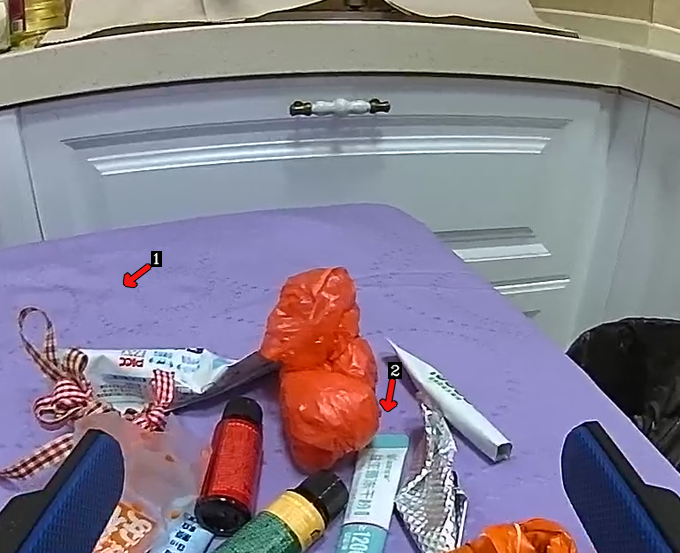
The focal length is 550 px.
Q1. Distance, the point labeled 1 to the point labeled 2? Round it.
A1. 23 cm.

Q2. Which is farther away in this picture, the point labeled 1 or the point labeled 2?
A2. The point labeled 1.

